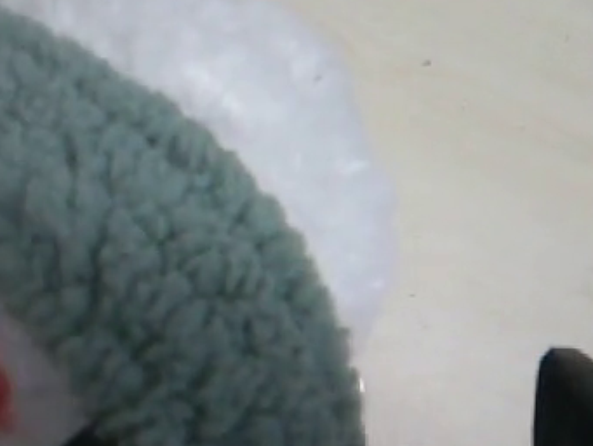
Input: How far away from the viewer does the point at <413, 176> sit?
A: 36.3 centimetres
B: 71.2 centimetres
Output: A
Input: How far back from the lens is the point at <499, 222>?
A: 37.6 centimetres
B: 80.1 centimetres
C: 17.6 centimetres
Output: A
Input: Length of the straight line joining the point at <406, 328> and the point at <157, 422>?
A: 38.6 centimetres
B: 27.4 centimetres
Output: B
Input: I'd like to know the distance between the point at <346, 47> and the point at <494, 53>.
A: 3.5 centimetres
B: 7.3 centimetres
C: 31.9 centimetres
D: 15.2 centimetres
Output: B
Input: I want to know how far the point at <317, 14> is from the point at <499, 222>.
A: 12.0 centimetres
B: 23.0 centimetres
C: 43.9 centimetres
Output: A
Input: Tell me the distance from the viewpoint to the point at <494, 53>.
A: 73.4 centimetres
B: 38.3 centimetres
C: 20.0 centimetres
D: 10.4 centimetres
Output: B
Input: What's the depth to the point at <317, 14>?
A: 35.5 centimetres
B: 76.9 centimetres
Output: A
